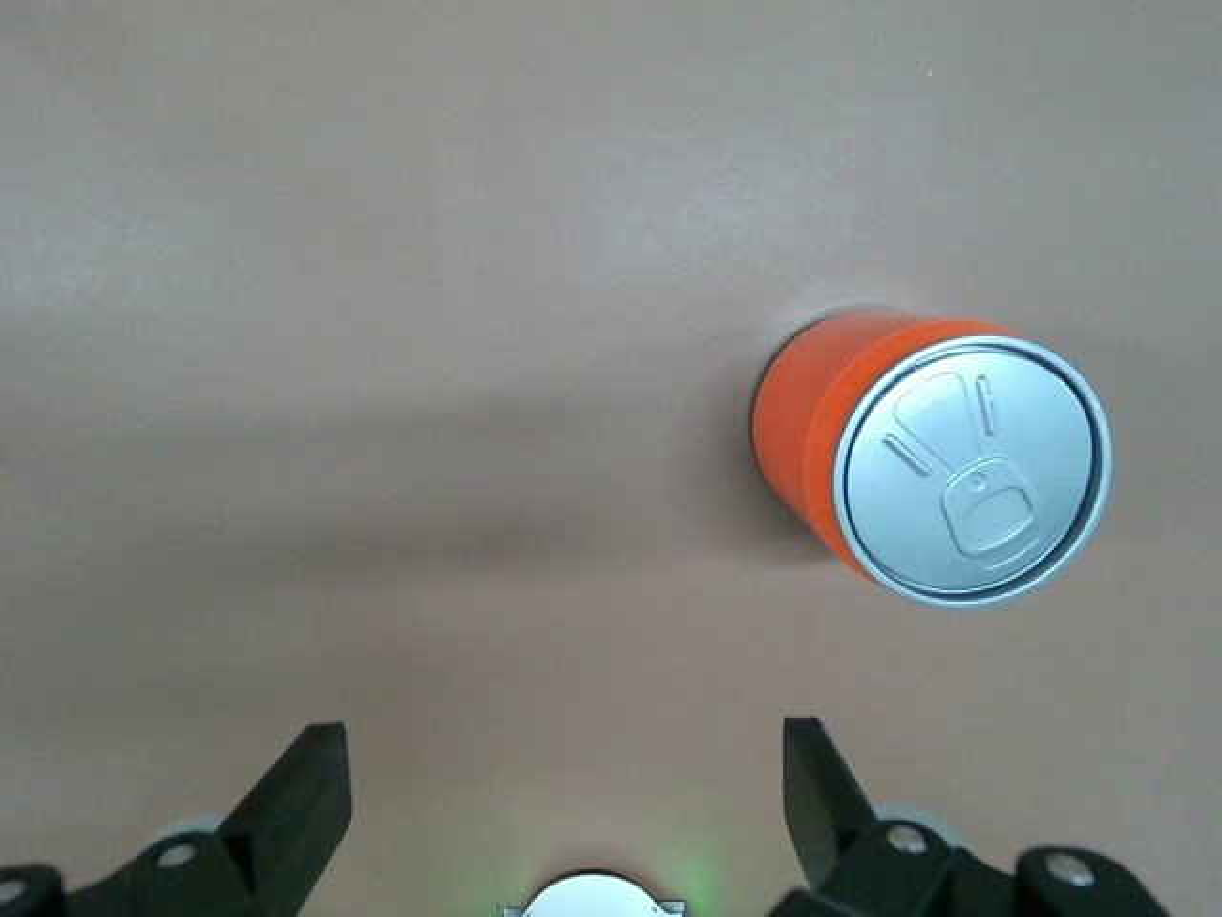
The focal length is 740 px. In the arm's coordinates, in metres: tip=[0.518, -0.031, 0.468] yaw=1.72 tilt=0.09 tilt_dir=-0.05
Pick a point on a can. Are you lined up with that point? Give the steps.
Can: pixel (940, 447)
Spot straight below the gripper: (607, 416)
Gap right in the image ≈ 0.196 m
Gap up in the image ≈ 0.010 m (as if seen from straight overhead; perspective puts the point's pixel below the landing spot)
Image right, in the arm's axes = (cos(yaw), sin(yaw)) = (cos(1.72), sin(1.72)) = (-0.149, 0.989)
Image up, in the arm's axes = (-sin(yaw), cos(yaw)) = (-0.989, -0.149)
Move = gap right × image right + gap up × image up = 0.196 × (-0.149, 0.989) + 0.010 × (-0.989, -0.149) = (-0.039, 0.192) m
New position = tip + move = (0.518, -0.031) + (-0.039, 0.192) = (0.479, 0.161) m
Distance to move = √((-0.039)² + 0.192²) = 0.196 m
Lined up (within 0.02 m)? 0.196 ≥ 0.02, so no
